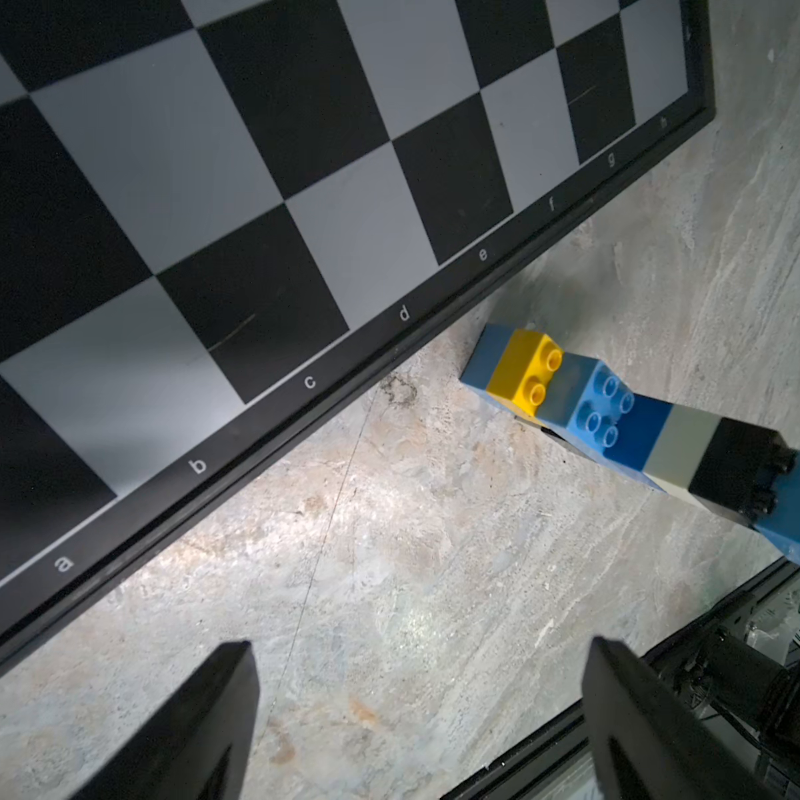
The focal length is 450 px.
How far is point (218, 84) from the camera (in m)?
0.113
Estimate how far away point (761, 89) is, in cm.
31.2
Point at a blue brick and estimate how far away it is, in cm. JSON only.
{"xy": [641, 426], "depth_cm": 20.4}
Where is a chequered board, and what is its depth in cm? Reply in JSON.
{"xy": [108, 204], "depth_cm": 10.7}
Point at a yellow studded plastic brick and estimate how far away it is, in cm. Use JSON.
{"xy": [530, 362], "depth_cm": 20.3}
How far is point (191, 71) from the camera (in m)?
0.110
